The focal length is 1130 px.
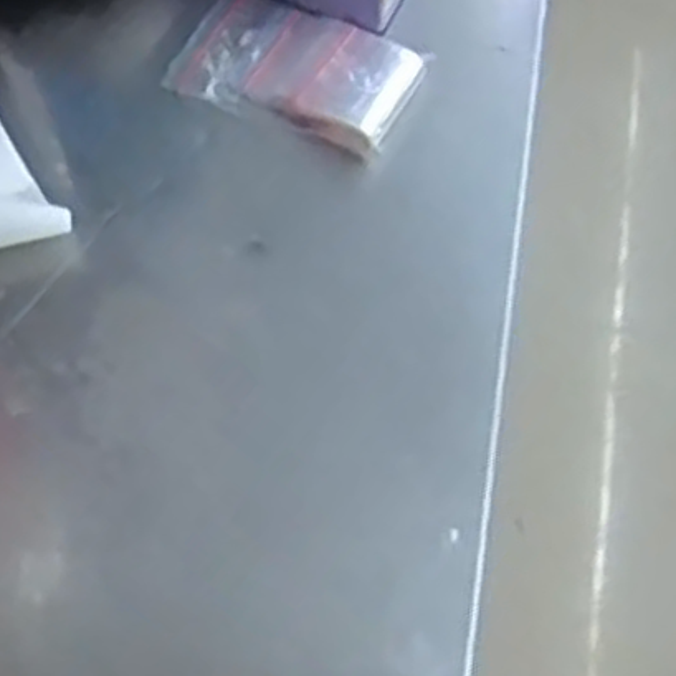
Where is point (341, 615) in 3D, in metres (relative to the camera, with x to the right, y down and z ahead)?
(0.001, 0.142, 0.588)

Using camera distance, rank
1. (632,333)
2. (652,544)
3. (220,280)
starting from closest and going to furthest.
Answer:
(220,280) → (652,544) → (632,333)

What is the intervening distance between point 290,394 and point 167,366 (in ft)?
0.231

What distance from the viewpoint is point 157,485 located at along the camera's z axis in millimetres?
602

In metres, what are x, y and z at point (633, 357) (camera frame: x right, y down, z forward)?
(0.461, 0.030, 1.778)

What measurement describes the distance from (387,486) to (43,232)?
0.794 ft

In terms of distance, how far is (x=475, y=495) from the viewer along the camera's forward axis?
62.3 cm

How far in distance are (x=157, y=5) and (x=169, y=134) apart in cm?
10.8

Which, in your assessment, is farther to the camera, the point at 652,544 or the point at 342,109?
the point at 652,544

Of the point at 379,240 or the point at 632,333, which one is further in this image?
the point at 632,333

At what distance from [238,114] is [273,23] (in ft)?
0.246

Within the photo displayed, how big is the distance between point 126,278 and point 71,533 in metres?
0.153

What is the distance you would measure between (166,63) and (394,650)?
0.385m

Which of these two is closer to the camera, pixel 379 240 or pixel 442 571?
pixel 442 571

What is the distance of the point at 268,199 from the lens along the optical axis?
0.676 metres

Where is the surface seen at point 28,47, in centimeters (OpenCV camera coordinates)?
(-21.2, -19.9, 75.5)

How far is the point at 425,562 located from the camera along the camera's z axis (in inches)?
23.66

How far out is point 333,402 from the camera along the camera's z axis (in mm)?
642

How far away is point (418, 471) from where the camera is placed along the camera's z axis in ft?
2.060

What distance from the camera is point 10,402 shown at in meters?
0.613

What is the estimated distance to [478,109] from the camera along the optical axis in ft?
2.353

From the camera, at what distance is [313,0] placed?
71.9 centimetres

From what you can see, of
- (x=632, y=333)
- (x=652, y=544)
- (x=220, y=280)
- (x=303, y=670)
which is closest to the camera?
(x=303, y=670)
